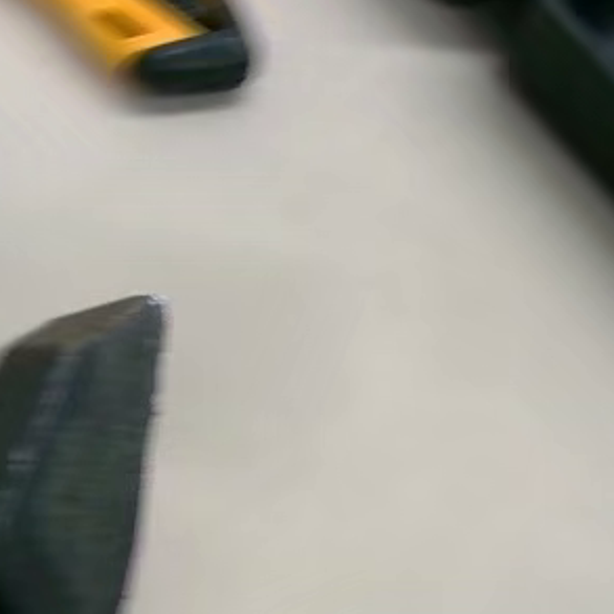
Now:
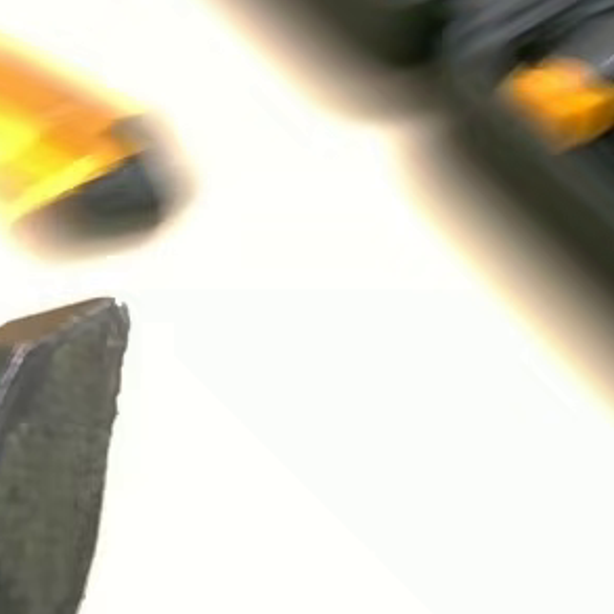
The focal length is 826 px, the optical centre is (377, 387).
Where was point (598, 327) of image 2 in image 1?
out of view
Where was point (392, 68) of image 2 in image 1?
out of view
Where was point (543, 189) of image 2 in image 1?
[598, 122]
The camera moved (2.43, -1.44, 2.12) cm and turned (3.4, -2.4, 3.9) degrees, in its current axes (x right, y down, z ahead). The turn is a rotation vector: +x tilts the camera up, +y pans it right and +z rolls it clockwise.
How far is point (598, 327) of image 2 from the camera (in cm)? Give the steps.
Same point in image 1: out of view, so can't triangulate
Depth ≈ 19.3 cm
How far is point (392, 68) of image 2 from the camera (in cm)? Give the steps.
Same point in image 1: out of view, so can't triangulate
Depth ≈ 22.6 cm
